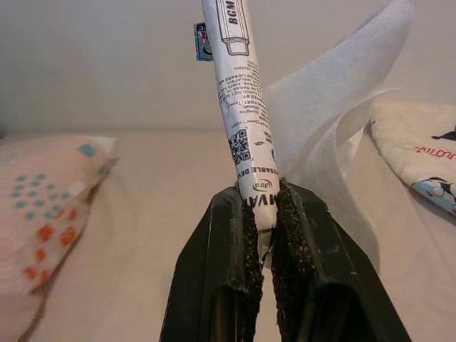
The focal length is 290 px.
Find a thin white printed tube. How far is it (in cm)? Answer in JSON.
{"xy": [243, 105], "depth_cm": 10.2}
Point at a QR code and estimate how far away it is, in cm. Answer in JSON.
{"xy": [238, 140], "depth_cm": 9.7}
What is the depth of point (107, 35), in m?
0.845
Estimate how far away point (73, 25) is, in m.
0.838
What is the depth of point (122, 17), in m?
0.818
